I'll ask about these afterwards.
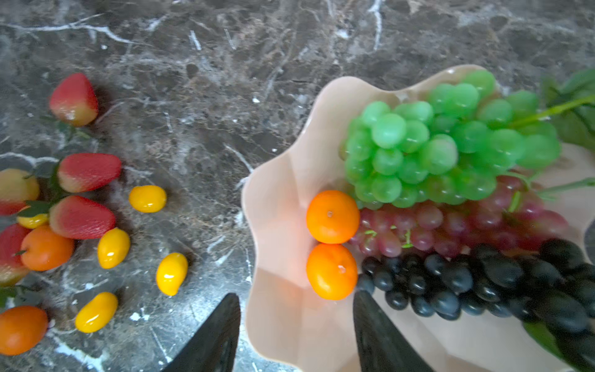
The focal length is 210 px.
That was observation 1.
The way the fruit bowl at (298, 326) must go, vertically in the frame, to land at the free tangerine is up.
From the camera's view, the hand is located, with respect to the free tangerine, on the left.
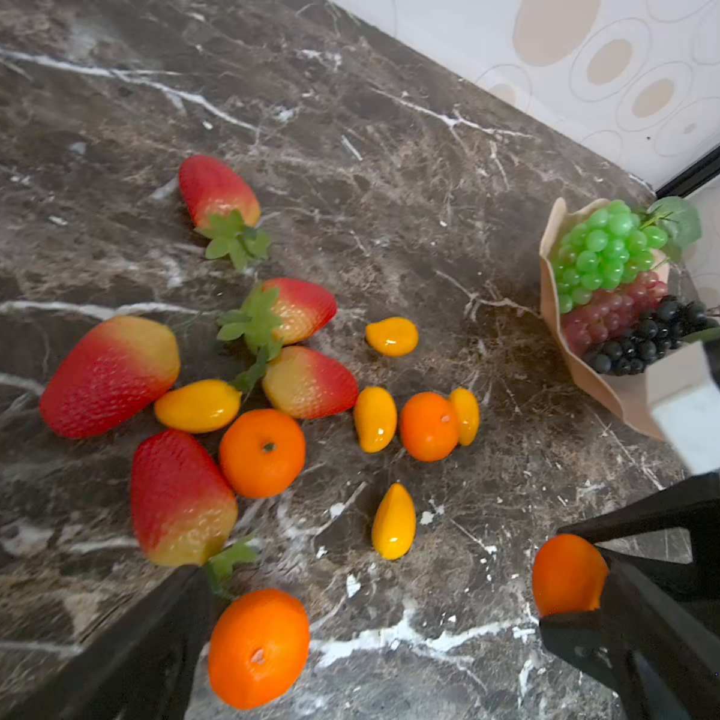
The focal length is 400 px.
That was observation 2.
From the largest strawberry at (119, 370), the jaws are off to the right as seen in the photo.
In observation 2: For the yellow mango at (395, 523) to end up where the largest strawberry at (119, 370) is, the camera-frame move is 12.5 centimeters left, 8.3 centimeters up and 4.9 centimeters back.
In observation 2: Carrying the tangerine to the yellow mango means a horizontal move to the right in the frame.
